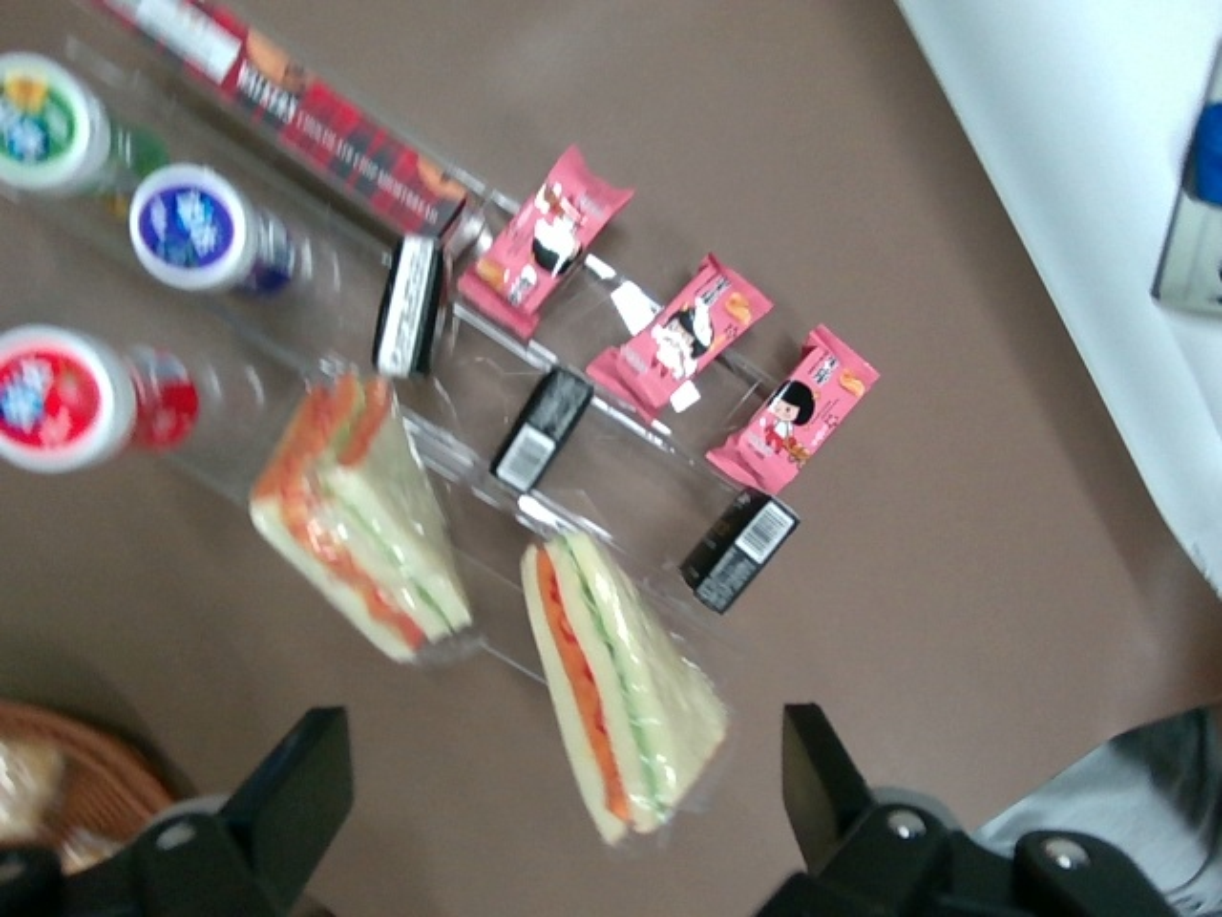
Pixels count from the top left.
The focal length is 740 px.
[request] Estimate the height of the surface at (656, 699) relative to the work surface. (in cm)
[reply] 22.6
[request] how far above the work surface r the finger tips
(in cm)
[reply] 40.1
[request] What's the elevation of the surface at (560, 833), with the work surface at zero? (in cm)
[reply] 0.0
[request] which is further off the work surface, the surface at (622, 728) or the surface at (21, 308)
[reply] surface at (622, 728)
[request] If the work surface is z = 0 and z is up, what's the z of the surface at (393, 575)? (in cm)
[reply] 20.7
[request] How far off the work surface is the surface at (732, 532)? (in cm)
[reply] 13.4
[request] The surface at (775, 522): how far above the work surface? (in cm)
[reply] 14.4
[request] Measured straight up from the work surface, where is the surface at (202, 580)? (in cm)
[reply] 0.0
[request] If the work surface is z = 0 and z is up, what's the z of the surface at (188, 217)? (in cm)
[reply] 17.3
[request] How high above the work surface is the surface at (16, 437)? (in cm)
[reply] 23.3
